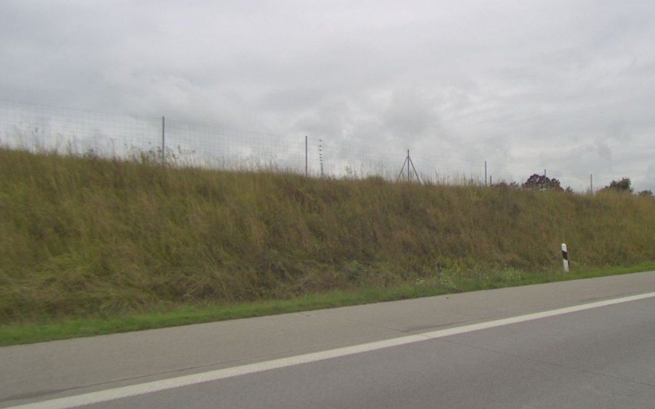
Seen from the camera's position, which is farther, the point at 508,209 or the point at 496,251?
the point at 508,209

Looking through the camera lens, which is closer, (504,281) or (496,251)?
(504,281)

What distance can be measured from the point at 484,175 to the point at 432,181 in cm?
355

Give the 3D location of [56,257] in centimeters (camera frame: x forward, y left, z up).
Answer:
(1160, 549, -106)

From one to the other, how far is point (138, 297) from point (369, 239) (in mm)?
7574

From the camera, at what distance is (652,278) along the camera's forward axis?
1456cm

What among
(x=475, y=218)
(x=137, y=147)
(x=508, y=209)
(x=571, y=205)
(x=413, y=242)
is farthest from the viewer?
(x=571, y=205)

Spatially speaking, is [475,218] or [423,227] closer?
[423,227]

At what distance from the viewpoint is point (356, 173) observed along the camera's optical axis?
20.4 metres

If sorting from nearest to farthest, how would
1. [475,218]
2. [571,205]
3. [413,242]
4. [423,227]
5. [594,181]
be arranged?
[413,242], [423,227], [475,218], [571,205], [594,181]

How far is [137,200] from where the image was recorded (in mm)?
14128

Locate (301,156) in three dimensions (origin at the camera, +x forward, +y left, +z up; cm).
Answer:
(1923, 86, 162)

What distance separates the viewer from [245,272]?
43.4 ft

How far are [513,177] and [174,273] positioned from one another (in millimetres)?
19149

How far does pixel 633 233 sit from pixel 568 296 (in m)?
19.1

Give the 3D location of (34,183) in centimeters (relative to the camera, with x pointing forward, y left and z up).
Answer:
(1328, 674, 46)

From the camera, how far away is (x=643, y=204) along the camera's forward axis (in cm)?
3228

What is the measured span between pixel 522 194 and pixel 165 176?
1744cm

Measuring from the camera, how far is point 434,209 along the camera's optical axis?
66.8 ft

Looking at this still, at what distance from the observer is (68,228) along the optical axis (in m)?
12.4

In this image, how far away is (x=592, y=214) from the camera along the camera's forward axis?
2676 centimetres

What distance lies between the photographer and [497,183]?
1005 inches

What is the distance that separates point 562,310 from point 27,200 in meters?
11.7
